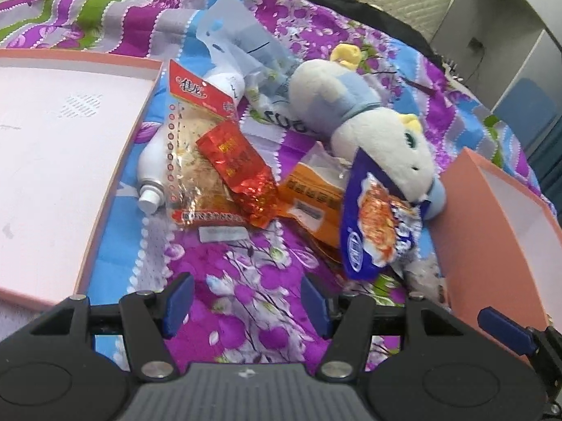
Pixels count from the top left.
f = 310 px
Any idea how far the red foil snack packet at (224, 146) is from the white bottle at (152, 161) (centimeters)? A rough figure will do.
7 cm
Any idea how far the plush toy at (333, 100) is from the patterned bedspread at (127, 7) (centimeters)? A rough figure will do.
41 cm
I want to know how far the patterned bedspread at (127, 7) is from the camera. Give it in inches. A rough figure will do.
17 in
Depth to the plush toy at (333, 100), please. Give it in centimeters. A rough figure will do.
33 cm
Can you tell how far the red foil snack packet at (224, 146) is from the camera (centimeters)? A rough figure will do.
27 cm
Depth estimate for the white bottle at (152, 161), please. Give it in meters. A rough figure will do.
0.24 m
